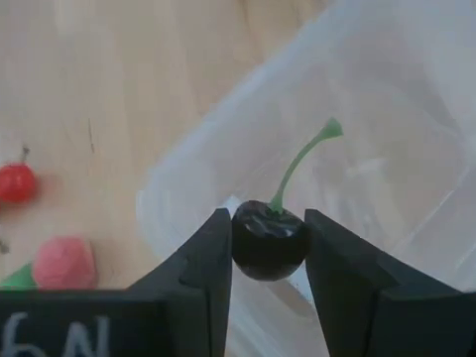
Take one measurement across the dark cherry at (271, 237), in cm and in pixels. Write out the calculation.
Physical size ≈ 2.2 cm
Edge pixels: (271, 209), (271, 280)
Apparent size = 280 - 209 = 71 px
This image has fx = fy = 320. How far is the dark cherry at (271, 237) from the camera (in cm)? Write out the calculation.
Depth = focal length · physical size / apparent size = 320 · 2.2 / 71 = 9.9 cm
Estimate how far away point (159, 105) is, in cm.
21.5
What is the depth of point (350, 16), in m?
0.21
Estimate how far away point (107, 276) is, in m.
0.19
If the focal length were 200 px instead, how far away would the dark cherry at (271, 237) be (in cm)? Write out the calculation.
Depth = focal length · physical size / apparent size = 200 · 2.2 / 71 = 6.2 cm
